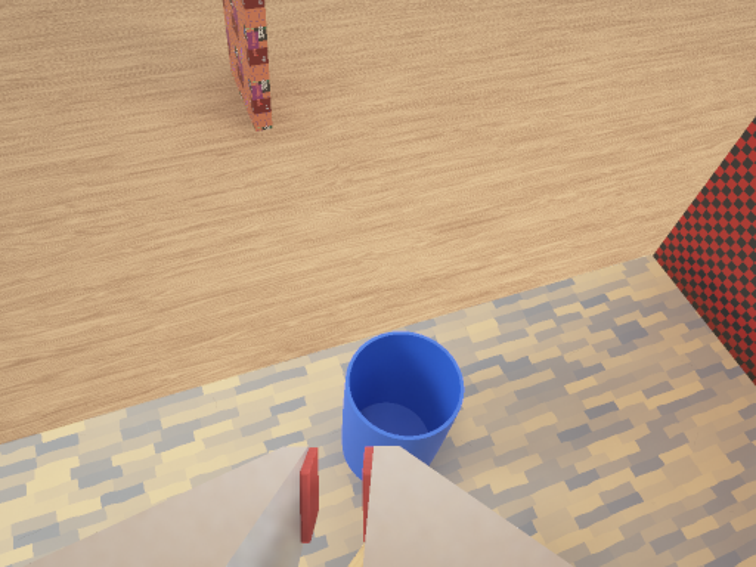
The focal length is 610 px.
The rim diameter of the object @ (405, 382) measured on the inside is 7.9 centimetres.
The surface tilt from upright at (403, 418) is 89°.
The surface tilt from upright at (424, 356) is 0°.
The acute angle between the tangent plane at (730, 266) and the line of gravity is 0°.
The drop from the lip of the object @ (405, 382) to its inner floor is 11.3 centimetres.
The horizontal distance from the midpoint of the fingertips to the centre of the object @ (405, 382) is 15.6 centimetres.
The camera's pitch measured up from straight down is 36°.
